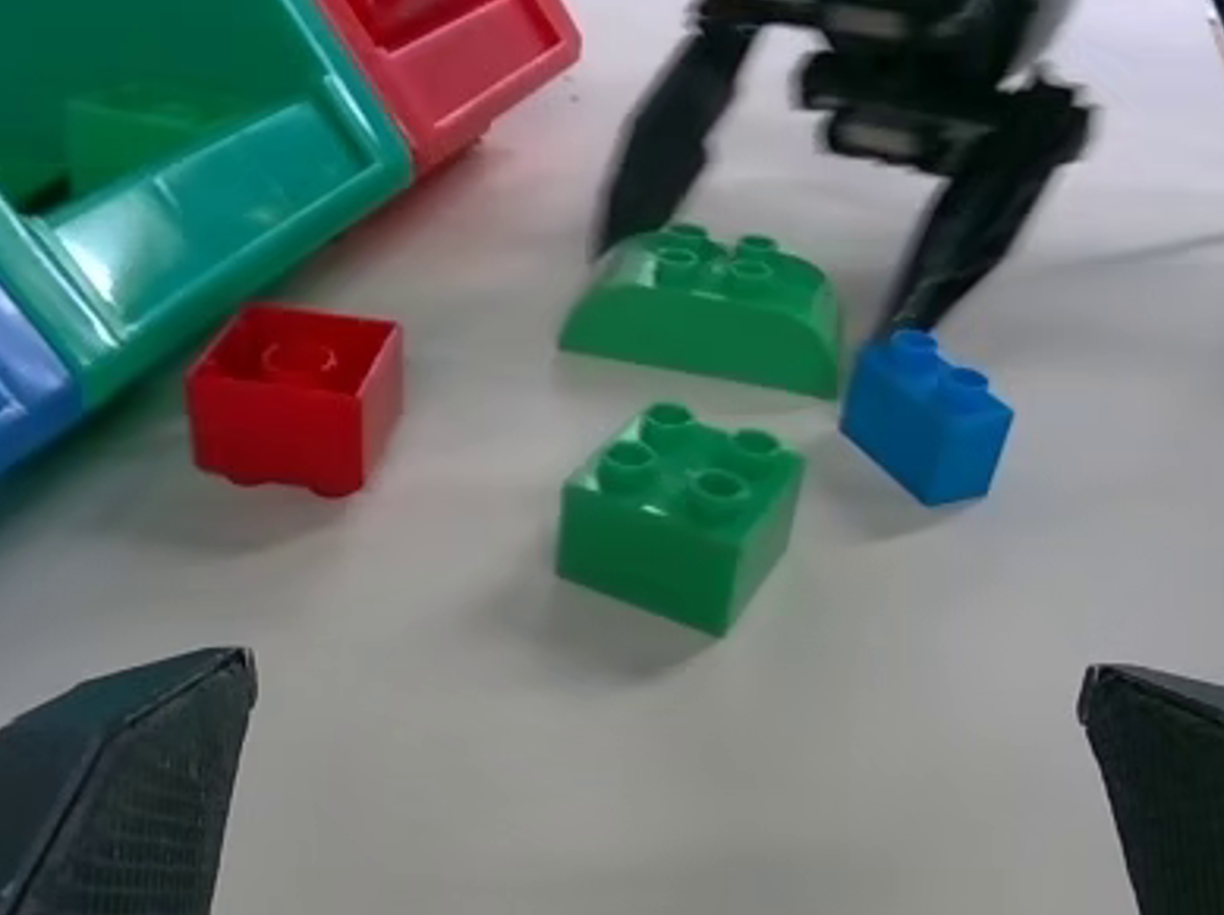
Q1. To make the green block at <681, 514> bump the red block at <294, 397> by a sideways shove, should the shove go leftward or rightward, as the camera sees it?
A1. leftward

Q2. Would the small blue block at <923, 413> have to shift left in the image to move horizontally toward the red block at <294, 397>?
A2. yes

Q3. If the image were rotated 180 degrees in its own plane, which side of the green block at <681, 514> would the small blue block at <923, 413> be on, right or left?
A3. left

